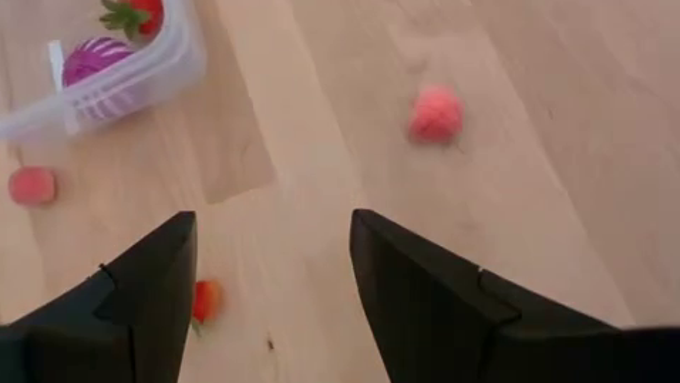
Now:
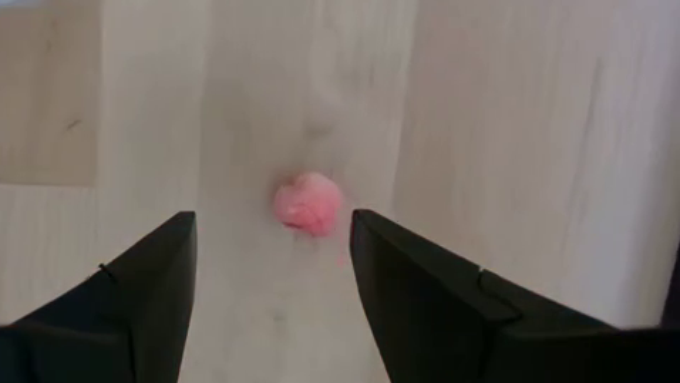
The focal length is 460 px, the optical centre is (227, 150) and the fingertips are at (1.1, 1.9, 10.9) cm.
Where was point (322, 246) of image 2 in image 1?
[469, 146]
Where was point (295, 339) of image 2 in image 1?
[493, 240]
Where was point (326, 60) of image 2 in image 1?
[398, 20]
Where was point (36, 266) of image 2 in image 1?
[255, 253]
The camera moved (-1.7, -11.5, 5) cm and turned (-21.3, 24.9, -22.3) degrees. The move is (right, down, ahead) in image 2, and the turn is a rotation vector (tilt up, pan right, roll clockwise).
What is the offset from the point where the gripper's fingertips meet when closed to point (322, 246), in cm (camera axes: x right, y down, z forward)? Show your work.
Match in image 1: (469, 146)
Lens distortion: small
Corrected for the turn = (469, 146) rotated by (21.3, -24.9, 22.3) degrees = (275, 30)
Disparity in y = 30 - 246 = -216 px
Pixels from centre = 30 - 150 = -120 px
Depth = (focal length · move down - pixels from centre · move ahead) / disparity = (460 · (-11.5) - (-120) · 5) / (-216) = (-5290 - (-600)) / (-216) = -4690 / (-216) = 21.7 cm
Right of the camera = (x - centre x) · depth / focal length = (322 - 227) · 21.7 / 460 = 4.5 cm
Down from the camera = (y - centre y) · depth / focal length = (246 - 150) · 21.7 / 460 = 4.5 cm
Offset = (right, down, depth) - fingertips = (4.5, 4.5, 21.7) - (1.1, 1.9, 10.9) = (3.4, 2.6, 10.8) cm
Is that point where the fingertips would close? no
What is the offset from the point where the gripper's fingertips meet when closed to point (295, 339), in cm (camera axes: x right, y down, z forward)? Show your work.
Match in image 1: (493, 240)
Lens distortion: small
Corrected for the turn = (493, 240) rotated by (21.3, -24.9, 22.3) degrees = (253, 113)
Disparity in y = 113 - 339 = -226 px
Pixels from centre = 113 - 150 = -37 px
Depth = (focal length · move down - pixels from centre · move ahead) / disparity = (460 · (-11.5) - (-37) · 5) / (-226) = (-5290 - (-185)) / (-226) = -5105 / (-226) = 22.6 cm
Right of the camera = (x - centre x) · depth / focal length = (295 - 227) · 22.6 / 460 = 3.3 cm
Down from the camera = (y - centre y) · depth / focal length = (339 - 150) · 22.6 / 460 = 9.3 cm
Offset = (right, down, depth) - fingertips = (3.3, 9.3, 22.6) - (1.1, 1.9, 10.9) = (2.2, 7.4, 11.7) cm
Is that point where the fingertips would close? no
